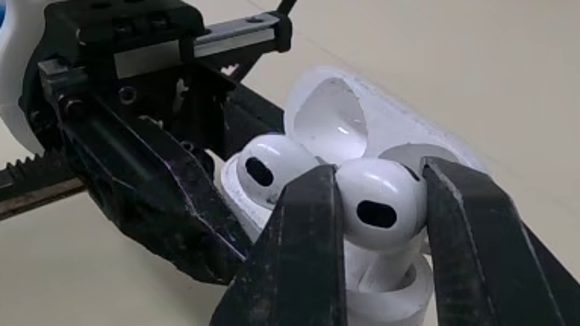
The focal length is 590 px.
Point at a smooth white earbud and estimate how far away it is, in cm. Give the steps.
Pixel: (274, 158)
Edge pixels: (244, 191), (295, 141)
Size in pixels = sqrt((295 - 244)**2 + (191 - 141)**2) = 71 px
Real size ~ 1.5 cm
Depth = focal length * real size / size in pixels = 590 * 1.5 / 71 = 12.5 cm
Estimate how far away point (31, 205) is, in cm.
18.9
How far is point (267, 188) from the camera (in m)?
0.120
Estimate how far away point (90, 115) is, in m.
0.155
